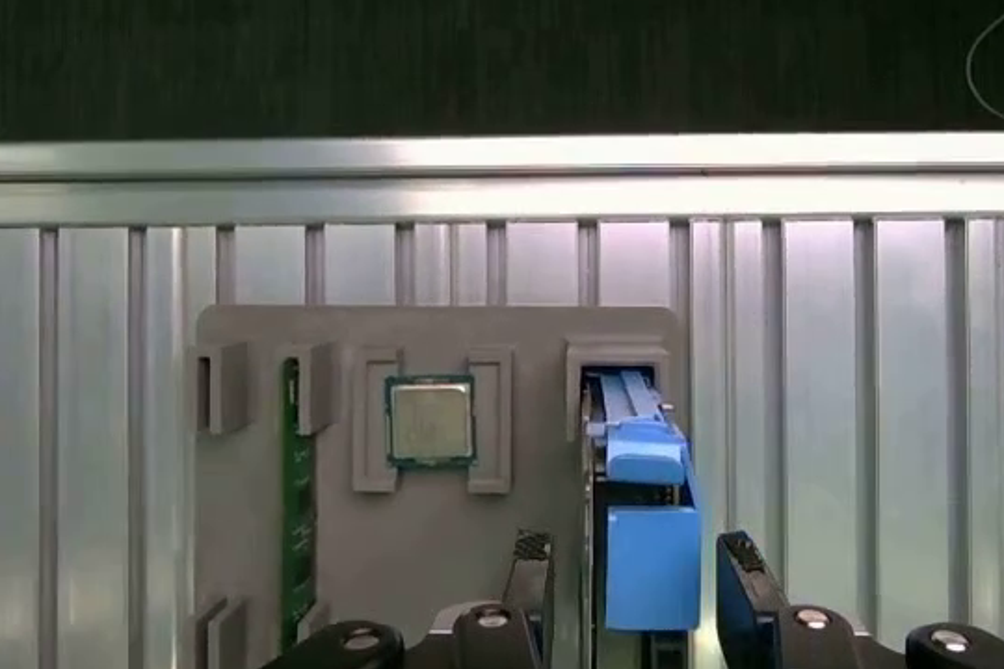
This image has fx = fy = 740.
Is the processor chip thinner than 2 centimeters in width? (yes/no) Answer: no
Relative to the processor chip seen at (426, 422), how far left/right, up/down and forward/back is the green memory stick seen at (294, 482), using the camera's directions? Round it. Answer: left 5 centimeters, down 2 centimeters, back 1 centimeter
